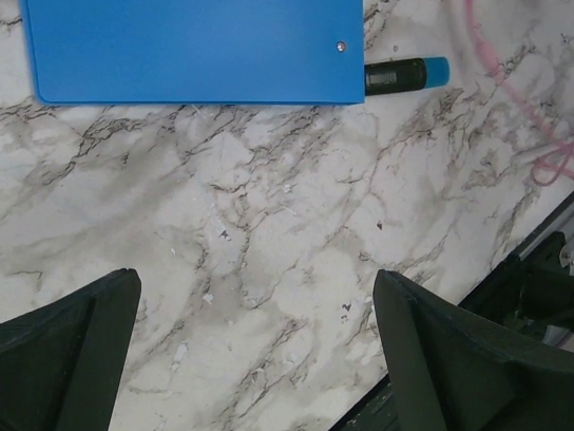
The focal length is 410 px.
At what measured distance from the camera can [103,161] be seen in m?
0.248

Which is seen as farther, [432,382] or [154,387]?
[154,387]

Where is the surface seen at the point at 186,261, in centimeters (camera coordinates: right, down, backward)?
(-6.9, 3.2, -28.2)

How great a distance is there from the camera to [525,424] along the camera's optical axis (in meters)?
0.061

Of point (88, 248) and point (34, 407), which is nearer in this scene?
point (34, 407)

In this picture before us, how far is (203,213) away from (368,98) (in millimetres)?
177

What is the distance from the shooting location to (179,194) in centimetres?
27.6

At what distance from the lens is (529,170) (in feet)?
1.666

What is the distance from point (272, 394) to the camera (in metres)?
0.331

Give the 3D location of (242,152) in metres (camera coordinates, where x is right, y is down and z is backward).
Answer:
(-0.032, -0.045, -0.298)

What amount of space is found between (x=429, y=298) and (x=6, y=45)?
9.59 inches

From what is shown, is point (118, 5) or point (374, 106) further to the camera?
point (374, 106)

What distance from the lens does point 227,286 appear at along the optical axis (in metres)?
0.301

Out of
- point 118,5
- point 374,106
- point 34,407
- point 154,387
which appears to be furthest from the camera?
point 374,106

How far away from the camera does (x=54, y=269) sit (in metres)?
0.238

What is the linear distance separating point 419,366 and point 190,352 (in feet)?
0.720

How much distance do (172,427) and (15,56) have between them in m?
0.255

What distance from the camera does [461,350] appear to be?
8.2 cm

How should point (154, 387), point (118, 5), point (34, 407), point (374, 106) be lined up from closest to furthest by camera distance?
point (34, 407) < point (118, 5) < point (154, 387) < point (374, 106)

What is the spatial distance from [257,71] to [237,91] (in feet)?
0.067

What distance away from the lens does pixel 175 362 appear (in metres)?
0.284

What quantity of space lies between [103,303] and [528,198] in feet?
1.737

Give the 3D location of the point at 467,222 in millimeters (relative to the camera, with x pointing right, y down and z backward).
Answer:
(195, 8, -451)
